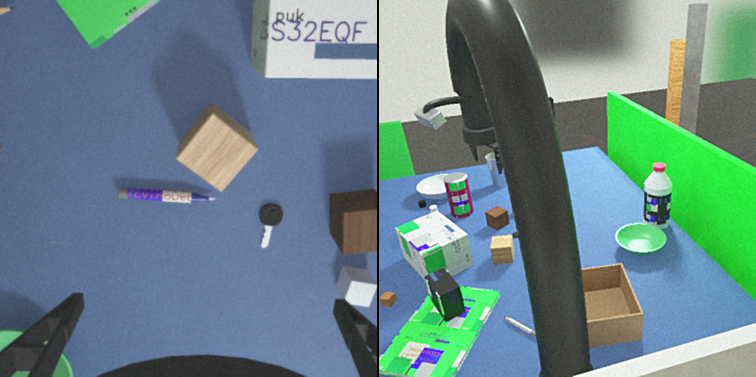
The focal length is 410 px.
The pen @ (160,195) lies at roughly 389 mm from the camera.
The spot at (358,248) lies at roughly 366 mm from the camera.
The key @ (269,220) lies at roughly 402 mm from the camera.
The block @ (216,147) lies at roughly 329 mm from the camera.
The spot at (41,32) lies at roughly 346 mm from the camera.
The spot at (122,250) lies at roughly 425 mm from the camera.
Looking through the camera, the spot at (40,66) is about 357 mm away.
Of the spot at (162,326) and the spot at (242,107), the camera is closer to the spot at (242,107).
